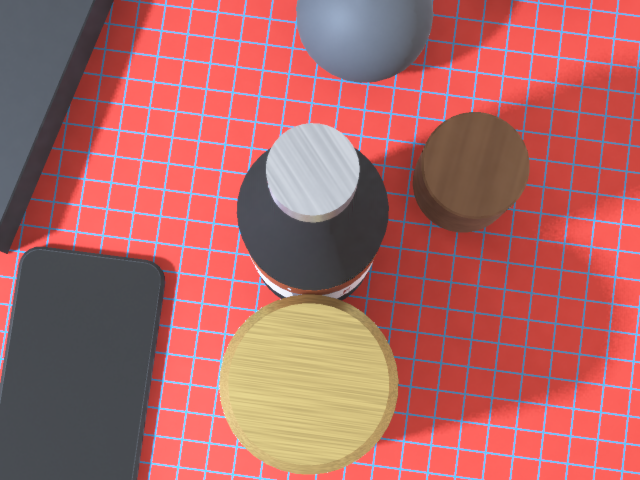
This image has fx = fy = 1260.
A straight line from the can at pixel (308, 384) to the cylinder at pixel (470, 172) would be 13.5 centimeters long.
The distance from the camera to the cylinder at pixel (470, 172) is 58.3 centimeters.
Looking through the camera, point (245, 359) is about 51.6 centimeters away.
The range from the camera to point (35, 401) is 61.5 centimeters.
